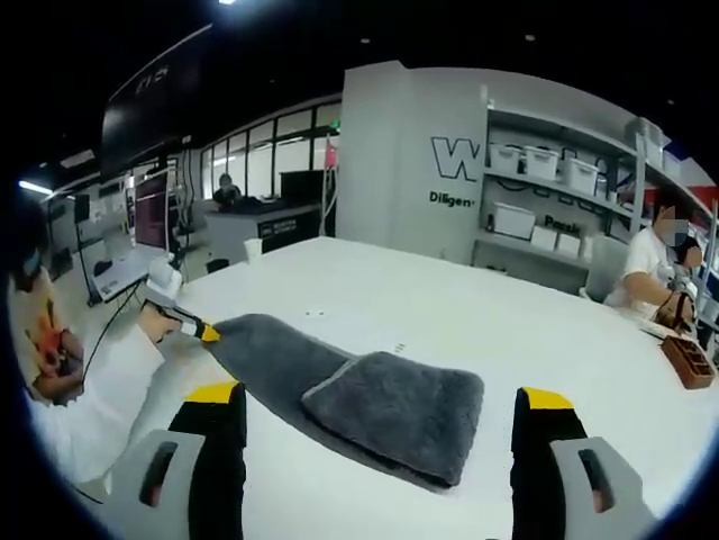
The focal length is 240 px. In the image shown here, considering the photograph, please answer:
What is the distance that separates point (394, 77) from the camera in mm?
1973

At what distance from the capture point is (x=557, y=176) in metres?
1.44

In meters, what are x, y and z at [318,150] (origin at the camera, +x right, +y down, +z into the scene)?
(-0.873, -2.113, 3.366)

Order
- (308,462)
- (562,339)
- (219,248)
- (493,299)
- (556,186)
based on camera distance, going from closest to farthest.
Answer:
(308,462), (562,339), (493,299), (556,186), (219,248)

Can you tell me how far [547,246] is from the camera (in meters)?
1.65

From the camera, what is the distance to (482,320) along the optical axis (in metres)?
0.55

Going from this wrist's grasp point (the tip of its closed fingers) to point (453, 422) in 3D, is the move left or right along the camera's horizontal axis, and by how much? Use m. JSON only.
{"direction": "right", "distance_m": 0.095}

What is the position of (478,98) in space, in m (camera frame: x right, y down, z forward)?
(1.120, -1.938, 1.788)

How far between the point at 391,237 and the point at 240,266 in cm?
219.4

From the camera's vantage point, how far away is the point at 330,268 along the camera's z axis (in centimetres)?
81.3

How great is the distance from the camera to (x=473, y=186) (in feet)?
7.20

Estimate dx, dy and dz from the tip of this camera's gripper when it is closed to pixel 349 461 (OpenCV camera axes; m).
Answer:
(-0.039, 0.167, 0.103)

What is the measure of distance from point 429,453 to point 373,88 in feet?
10.16

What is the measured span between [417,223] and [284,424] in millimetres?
2588

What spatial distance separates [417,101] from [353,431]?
114.05 inches

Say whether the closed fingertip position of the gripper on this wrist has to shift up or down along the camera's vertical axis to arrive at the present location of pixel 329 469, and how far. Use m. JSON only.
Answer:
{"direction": "down", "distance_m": 0.172}

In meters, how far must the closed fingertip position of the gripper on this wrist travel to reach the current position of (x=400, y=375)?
0.24

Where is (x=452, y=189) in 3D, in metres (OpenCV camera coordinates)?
(0.853, -0.978, 2.320)

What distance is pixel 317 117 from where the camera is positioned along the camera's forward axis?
10.344 feet

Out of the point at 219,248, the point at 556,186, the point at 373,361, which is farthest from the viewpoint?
the point at 219,248

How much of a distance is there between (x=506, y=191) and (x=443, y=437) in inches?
97.11

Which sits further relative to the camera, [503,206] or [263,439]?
[503,206]

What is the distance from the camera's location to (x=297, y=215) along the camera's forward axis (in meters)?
2.52

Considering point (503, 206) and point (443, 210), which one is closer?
point (503, 206)

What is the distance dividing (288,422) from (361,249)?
845 mm

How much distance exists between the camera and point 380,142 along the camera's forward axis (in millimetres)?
2377

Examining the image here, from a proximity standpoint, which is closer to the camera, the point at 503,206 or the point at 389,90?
the point at 503,206
